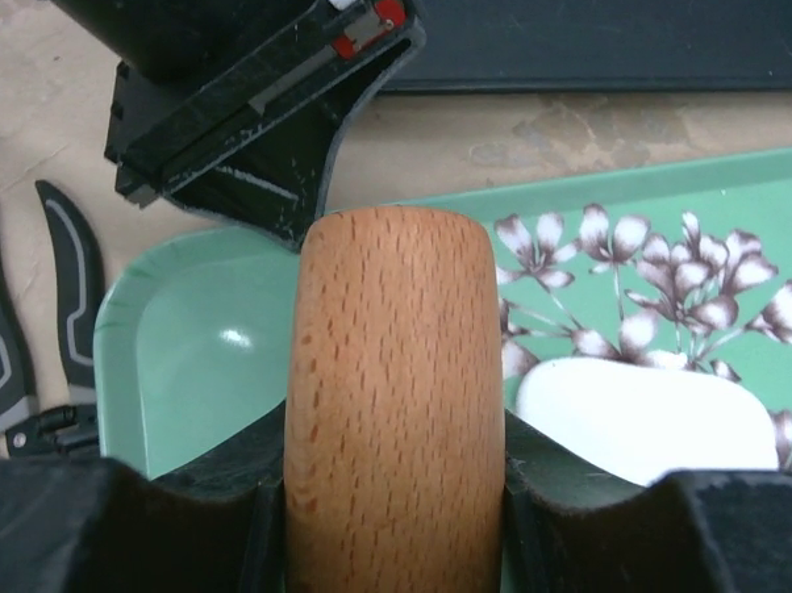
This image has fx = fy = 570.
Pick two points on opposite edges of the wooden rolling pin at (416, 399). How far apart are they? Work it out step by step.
True span ≈ 3.3 cm
Edge pixels: (287, 399), (501, 399)
Apparent span = 501 - 287 = 214 px
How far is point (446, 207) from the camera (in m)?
0.27
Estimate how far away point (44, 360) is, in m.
0.24
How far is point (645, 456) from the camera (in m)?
0.25
